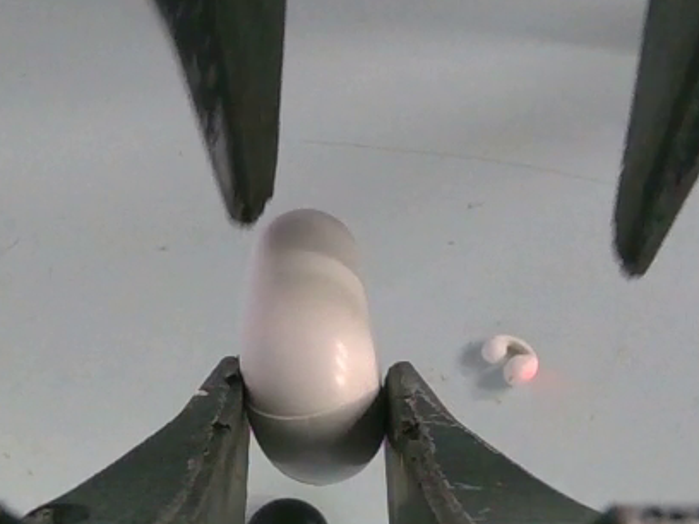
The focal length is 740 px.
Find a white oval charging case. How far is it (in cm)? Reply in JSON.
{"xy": [307, 324], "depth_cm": 12.6}
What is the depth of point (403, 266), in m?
0.39
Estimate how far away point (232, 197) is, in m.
0.14
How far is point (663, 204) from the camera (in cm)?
11.9
